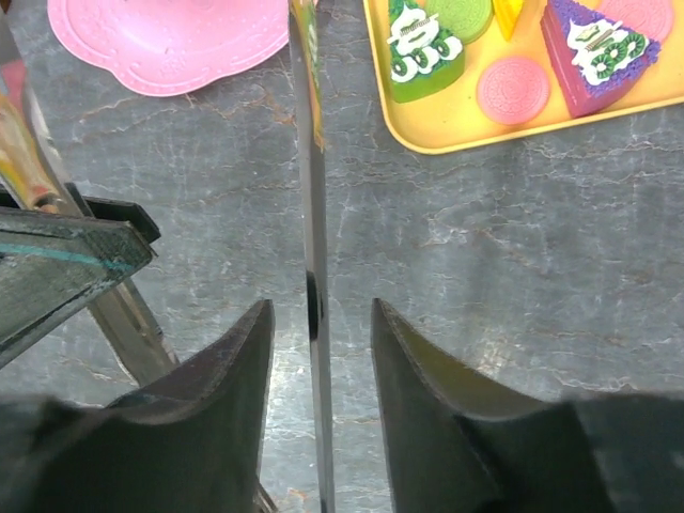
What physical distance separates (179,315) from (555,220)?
276 millimetres

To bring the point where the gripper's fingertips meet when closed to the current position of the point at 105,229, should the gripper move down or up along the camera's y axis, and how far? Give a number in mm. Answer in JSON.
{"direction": "up", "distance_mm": 25}

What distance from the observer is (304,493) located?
325 mm

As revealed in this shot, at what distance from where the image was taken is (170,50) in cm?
35.6

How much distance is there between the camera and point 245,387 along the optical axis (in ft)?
0.332

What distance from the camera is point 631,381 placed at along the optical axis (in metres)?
0.289

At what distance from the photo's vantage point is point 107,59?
358 millimetres

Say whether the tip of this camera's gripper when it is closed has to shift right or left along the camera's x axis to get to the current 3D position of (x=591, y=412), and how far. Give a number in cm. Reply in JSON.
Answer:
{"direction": "right", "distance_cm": 2.5}

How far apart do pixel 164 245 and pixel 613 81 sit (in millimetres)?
320

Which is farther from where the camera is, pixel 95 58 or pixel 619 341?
pixel 95 58

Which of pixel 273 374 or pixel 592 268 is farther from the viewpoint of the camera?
pixel 273 374

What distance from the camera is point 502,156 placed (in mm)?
310

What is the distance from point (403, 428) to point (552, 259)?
241 mm

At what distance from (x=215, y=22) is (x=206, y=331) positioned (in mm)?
237

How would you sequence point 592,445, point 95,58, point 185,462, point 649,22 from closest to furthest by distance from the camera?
1. point 592,445
2. point 185,462
3. point 649,22
4. point 95,58

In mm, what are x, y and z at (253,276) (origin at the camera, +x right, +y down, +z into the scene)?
(-65, 15, 339)

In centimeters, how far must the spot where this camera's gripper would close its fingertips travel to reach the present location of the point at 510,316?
19.5

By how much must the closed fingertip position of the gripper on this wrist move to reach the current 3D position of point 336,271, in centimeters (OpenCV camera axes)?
(0.2, -0.7, 17.9)

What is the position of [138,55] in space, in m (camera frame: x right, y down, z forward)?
(-0.161, -0.160, 0.358)

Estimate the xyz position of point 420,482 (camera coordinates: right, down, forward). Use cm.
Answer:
(1.4, 3.9, 8.0)

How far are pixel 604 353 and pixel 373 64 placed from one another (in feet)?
0.809

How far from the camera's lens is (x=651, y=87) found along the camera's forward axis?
0.291 m

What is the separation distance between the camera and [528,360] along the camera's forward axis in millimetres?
301

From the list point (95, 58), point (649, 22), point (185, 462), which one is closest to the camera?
point (185, 462)

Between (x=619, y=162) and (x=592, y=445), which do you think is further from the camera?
(x=619, y=162)

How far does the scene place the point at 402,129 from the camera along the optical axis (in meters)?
0.318

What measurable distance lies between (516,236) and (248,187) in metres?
0.192
